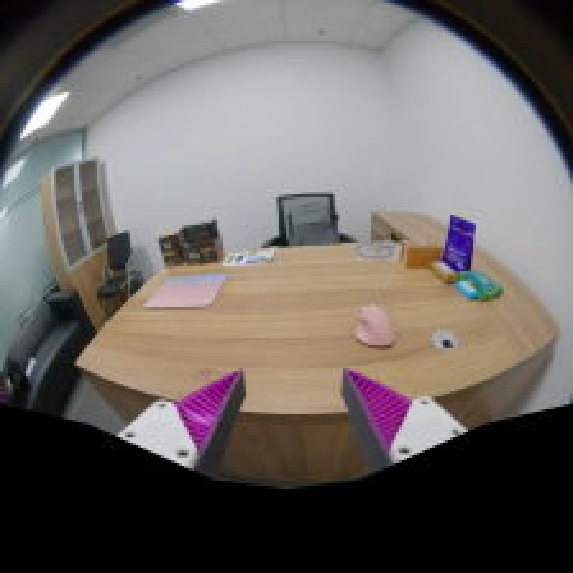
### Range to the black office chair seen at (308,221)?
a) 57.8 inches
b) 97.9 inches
a) 57.8 inches

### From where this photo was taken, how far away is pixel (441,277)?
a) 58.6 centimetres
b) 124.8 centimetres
a) 58.6 centimetres

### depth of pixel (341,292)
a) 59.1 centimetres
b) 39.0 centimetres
a) 59.1 centimetres

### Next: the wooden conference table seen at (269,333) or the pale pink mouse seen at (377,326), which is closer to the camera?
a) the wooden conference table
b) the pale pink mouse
b) the pale pink mouse

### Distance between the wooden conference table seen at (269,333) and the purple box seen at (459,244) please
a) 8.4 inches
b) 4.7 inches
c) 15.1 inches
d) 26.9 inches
d) 26.9 inches

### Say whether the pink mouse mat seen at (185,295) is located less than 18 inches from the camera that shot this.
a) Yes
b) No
b) No

